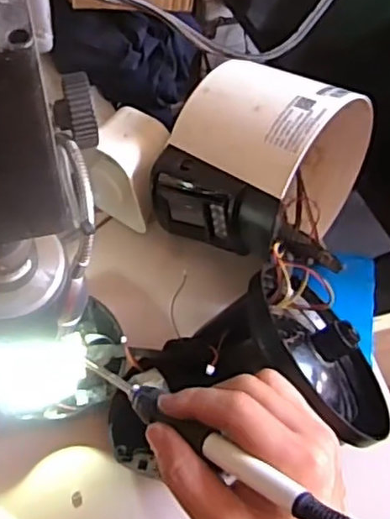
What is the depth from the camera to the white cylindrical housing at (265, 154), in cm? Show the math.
Edges: (170, 133), (351, 191)
Actual span parallel to the image plane ≈ 15.0 cm
Span in the image = √((351 − 170)² + (191 − 133)²) = 190 px
Focal length ≈ 620 px
Distance = focal length × actual span ÷ span in the image = 620 × 15.0 ÷ 190 = 48.9 cm
